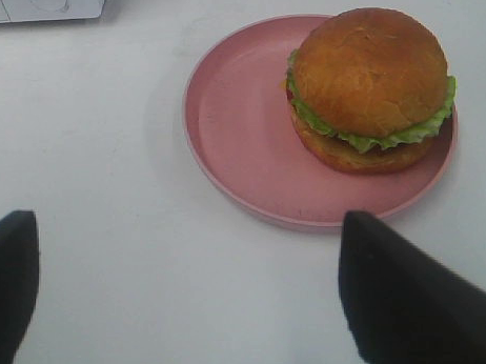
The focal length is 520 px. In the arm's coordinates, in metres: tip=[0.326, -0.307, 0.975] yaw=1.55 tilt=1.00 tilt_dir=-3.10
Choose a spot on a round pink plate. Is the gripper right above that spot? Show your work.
Round pink plate: at (238, 125)
Spot straight below the gripper: below the picture
Error right in the picture: about 0.024 m
Error up in the picture: about 0.202 m
Picture right, in the arm's axes = (cos(yaw), sin(yaw)) = (cos(1.55), sin(1.55)) = (0.021, 1.000)
Picture up, in the arm's axes = (-sin(yaw), cos(yaw)) = (-1.000, 0.021)
Move = error right * picture right + error up * picture up = 0.024 * (0.021, 1.000) + 0.202 * (-1.000, 0.021) = (-0.201, 0.028) m
Goal = tip + move = (0.326, -0.307) + (-0.201, 0.028) = (0.125, -0.279) m
Length of the move = sqrt((-0.201)^2 + 0.028^2) = 0.203 m
Lined up (within 0.02 m)? 0.203 >= 0.02, so no
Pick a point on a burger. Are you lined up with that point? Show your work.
Burger: at (369, 83)
Spot straight below the gripper: below the picture
Error right in the picture: about 0.106 m
Error up in the picture: about 0.166 m
Picture right, in the arm's axes = (cos(yaw), sin(yaw)) = (cos(1.55), sin(1.55)) = (0.021, 1.000)
Picture up, in the arm's axes = (-sin(yaw), cos(yaw)) = (-1.000, 0.021)
Move = error right * picture right + error up * picture up = 0.106 * (0.021, 1.000) + 0.166 * (-1.000, 0.021) = (-0.164, 0.109) m
Goal = tip + move = (0.326, -0.307) + (-0.164, 0.109) = (0.162, -0.198) m
Length of the move = sqrt((-0.164)^2 + 0.109^2) = 0.197 m
Lined up (within 0.02 m)? 0.197 >= 0.02, so no
